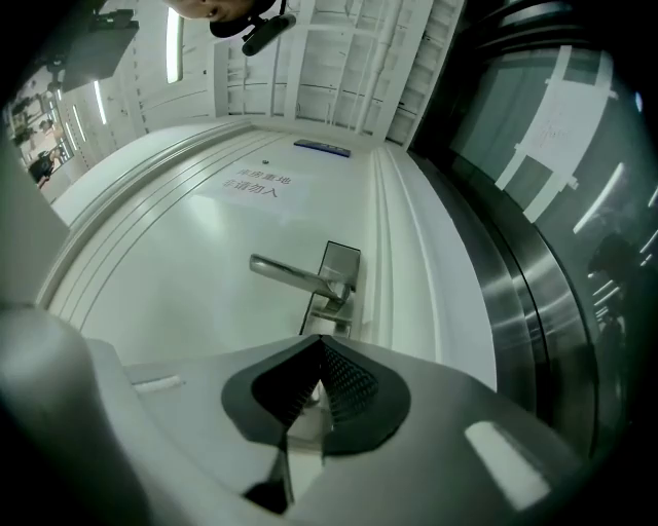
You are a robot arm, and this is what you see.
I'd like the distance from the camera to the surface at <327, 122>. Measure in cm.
119.2 cm
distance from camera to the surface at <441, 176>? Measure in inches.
23.9 in
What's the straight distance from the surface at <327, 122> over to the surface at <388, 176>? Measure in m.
1.215 m
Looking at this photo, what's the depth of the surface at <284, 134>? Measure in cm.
83.6 cm
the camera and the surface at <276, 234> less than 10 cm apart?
No
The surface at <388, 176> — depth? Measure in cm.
51.2 cm
